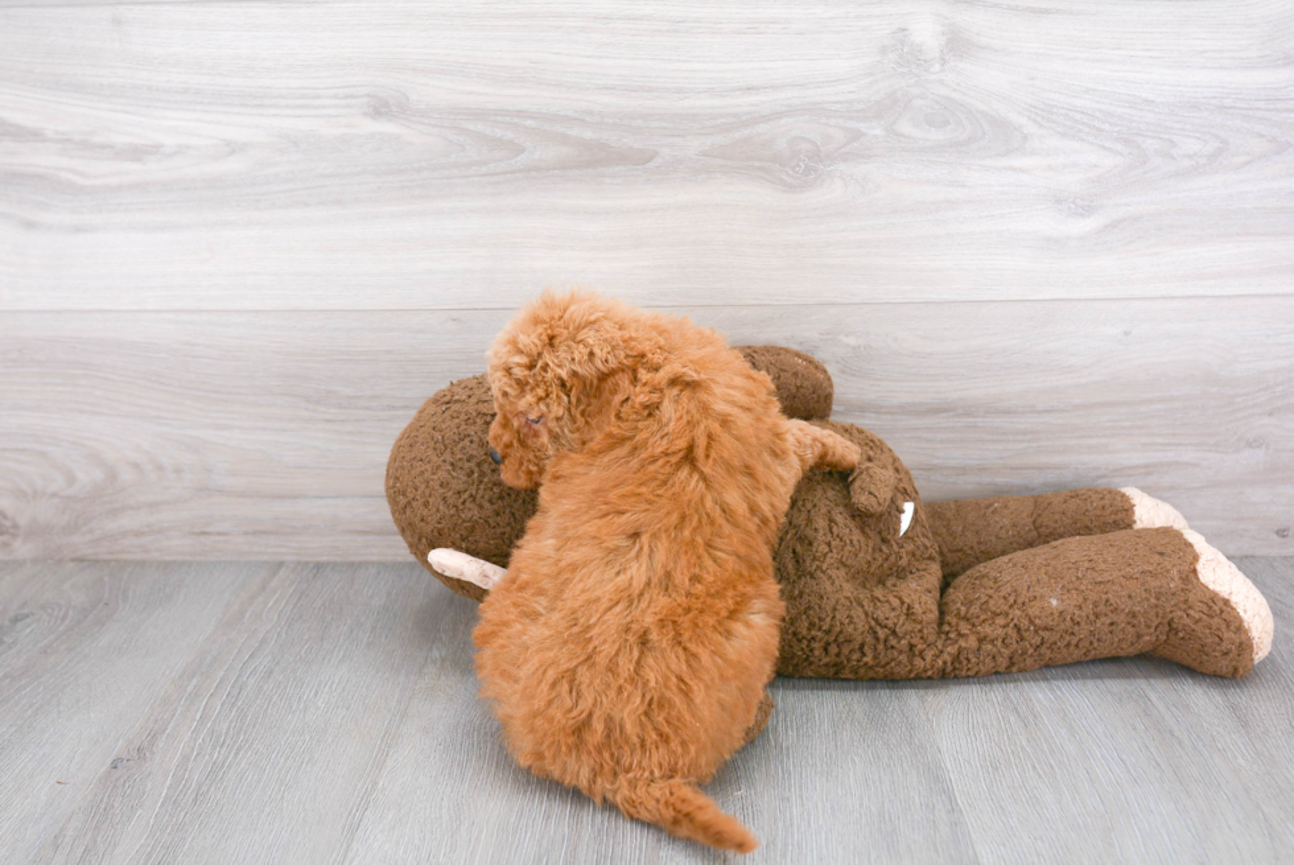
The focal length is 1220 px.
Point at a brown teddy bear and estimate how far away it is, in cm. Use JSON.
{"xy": [889, 557], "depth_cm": 76.0}
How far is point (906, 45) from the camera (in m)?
0.796
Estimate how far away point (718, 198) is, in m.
0.824
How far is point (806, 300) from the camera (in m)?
0.841
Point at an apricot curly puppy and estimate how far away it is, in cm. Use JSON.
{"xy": [639, 555], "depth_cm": 64.9}
